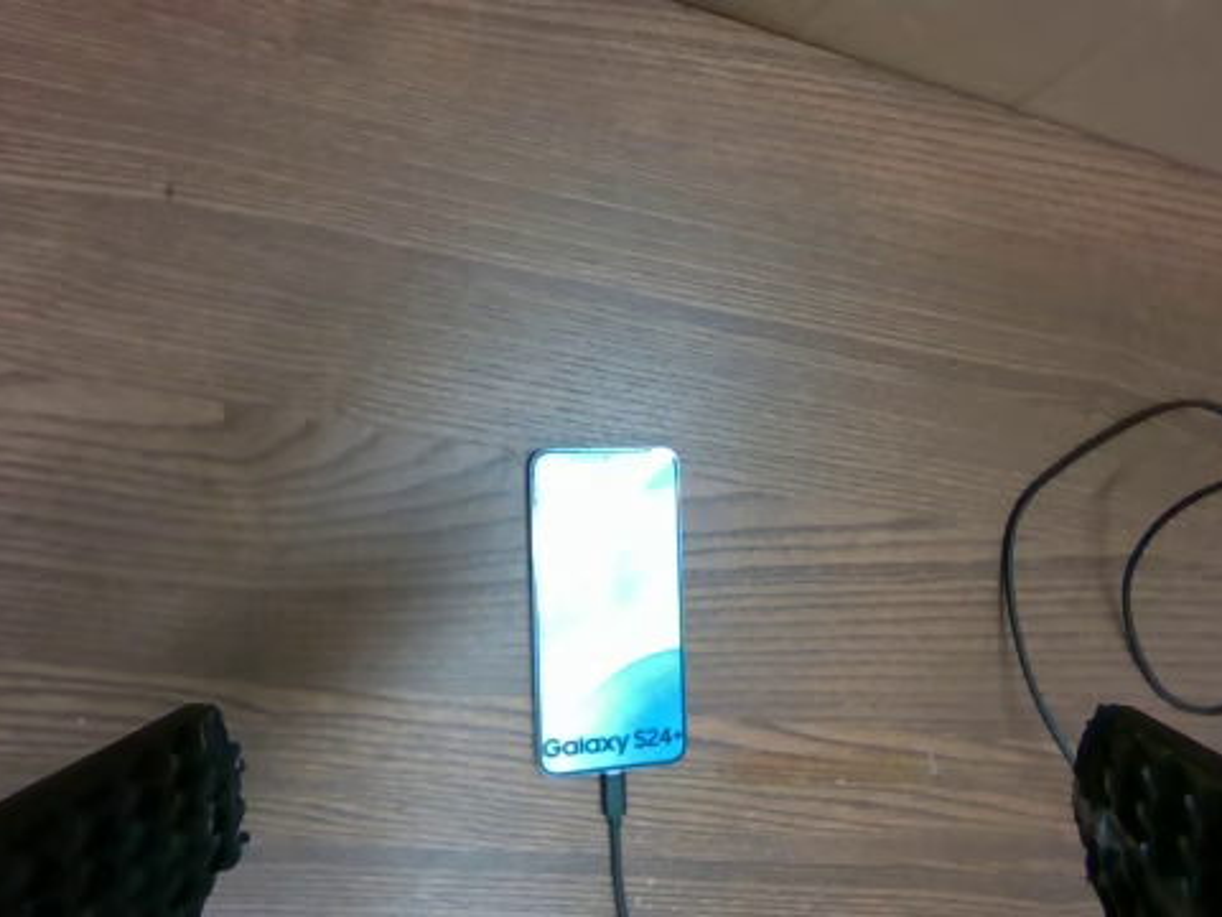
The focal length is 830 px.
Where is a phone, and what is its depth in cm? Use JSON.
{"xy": [607, 497], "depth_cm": 41.1}
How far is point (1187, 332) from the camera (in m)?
0.530
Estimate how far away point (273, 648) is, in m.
0.373
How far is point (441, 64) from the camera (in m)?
0.409
